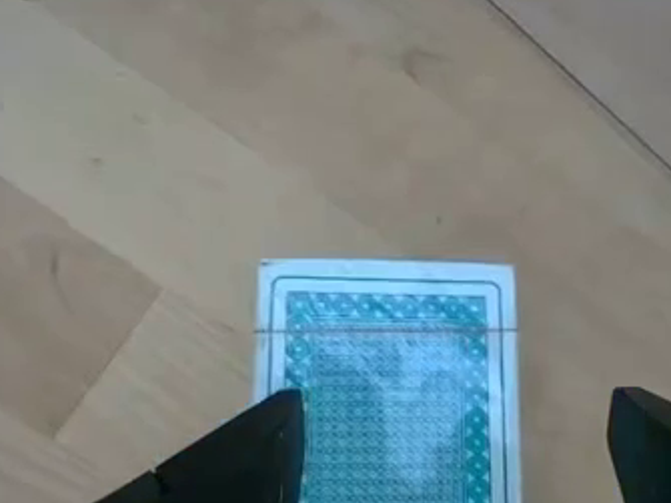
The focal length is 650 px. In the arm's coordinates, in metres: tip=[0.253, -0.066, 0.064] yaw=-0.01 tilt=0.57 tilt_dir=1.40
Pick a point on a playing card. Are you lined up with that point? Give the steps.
Playing card: pixel (385, 331)
Spot straight below the gripper: (408, 419)
Error right in the picture ≈ -0.005 m
Error up in the picture ≈ 0.024 m
Picture right, in the arm's axes = (cos(yaw), sin(yaw)) = (cos(-0.01), sin(-0.01)) = (1.000, -0.010)
Picture up, in the arm's axes = (-sin(yaw), cos(yaw)) = (0.010, 1.000)
Move = error right × picture right + error up × picture up = -0.005 × (1.000, -0.010) + 0.024 × (0.010, 1.000) = (-0.005, 0.024) m
New position = tip + move = (0.253, -0.066) + (-0.005, 0.024) = (0.248, -0.042) m
Distance to move = √((-0.005)² + 0.024²) = 0.025 m
Lined up (within 0.02 m)? 0.025 ≥ 0.02, so no
